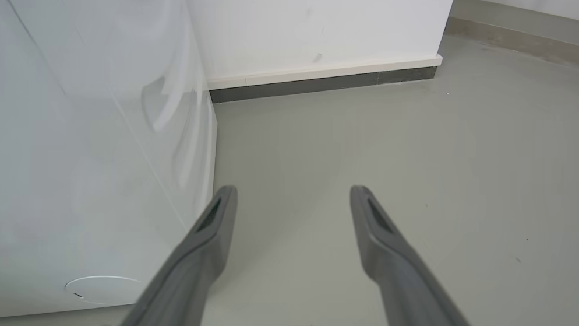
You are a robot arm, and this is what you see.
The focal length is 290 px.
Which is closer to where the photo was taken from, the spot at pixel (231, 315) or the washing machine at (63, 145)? the washing machine at (63, 145)
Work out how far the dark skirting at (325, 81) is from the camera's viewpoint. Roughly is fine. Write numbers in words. eighty-eight centimetres
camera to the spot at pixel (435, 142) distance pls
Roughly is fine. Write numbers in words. seventy-two centimetres
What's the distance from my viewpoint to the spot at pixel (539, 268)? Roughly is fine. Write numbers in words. forty-eight centimetres
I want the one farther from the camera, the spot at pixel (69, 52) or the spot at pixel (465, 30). the spot at pixel (465, 30)
